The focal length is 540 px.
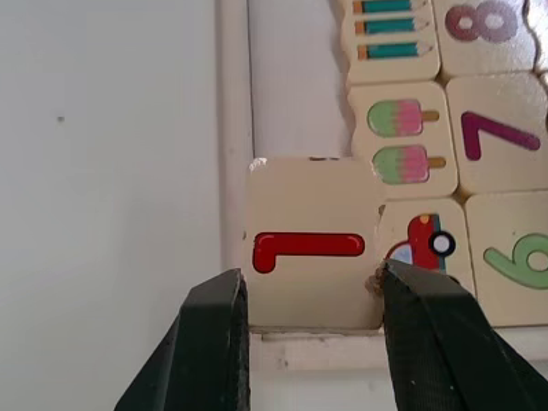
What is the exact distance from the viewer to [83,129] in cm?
16.3

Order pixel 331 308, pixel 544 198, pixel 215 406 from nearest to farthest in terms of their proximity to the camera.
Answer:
pixel 215 406 → pixel 331 308 → pixel 544 198

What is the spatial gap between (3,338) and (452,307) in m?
0.122

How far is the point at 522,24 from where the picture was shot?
0.542ft

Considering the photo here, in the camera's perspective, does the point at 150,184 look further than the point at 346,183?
Yes

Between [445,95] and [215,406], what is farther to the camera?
[445,95]

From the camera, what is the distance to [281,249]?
10.1 centimetres

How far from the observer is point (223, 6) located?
0.567 feet

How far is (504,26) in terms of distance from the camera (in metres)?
0.165

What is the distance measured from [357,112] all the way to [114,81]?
7.4cm

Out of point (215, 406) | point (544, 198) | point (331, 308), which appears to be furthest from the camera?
point (544, 198)

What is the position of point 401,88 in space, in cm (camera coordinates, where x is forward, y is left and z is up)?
(16.1, -3.7, 3.4)

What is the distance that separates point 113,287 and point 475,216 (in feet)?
0.333

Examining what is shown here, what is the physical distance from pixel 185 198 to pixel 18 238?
0.049 metres

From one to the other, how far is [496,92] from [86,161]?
121 mm

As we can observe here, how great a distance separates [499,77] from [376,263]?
91mm

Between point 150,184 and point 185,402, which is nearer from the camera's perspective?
point 185,402

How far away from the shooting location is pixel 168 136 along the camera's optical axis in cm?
16.2

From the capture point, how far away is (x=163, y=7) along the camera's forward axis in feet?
0.572

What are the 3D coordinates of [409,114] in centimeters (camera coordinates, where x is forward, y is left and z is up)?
(15.8, -3.9, 2.6)

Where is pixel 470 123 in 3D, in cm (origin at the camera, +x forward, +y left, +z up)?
(15.7, -5.6, 2.4)

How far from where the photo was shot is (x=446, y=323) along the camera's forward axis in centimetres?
7.5

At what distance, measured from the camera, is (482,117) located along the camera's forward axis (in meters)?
0.158
